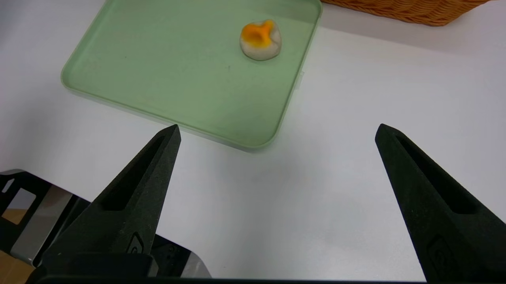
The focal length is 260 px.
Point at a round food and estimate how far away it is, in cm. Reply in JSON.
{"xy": [261, 36], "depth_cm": 35.1}
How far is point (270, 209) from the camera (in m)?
0.321
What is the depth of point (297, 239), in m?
0.306
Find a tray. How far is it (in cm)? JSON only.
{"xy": [159, 62], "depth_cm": 41.4}
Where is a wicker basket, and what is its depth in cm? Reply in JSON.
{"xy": [429, 12], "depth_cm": 34.1}
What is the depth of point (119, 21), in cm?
45.6
